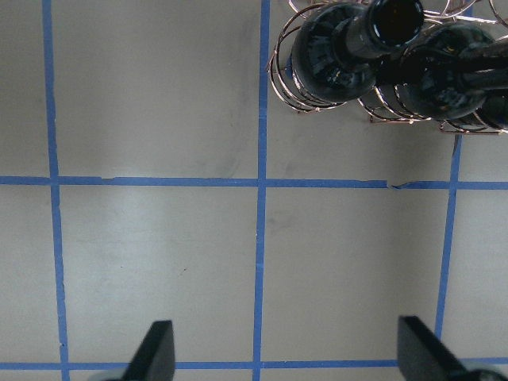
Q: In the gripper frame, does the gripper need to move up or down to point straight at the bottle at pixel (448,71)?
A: up
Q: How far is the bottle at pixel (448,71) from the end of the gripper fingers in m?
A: 0.213 m
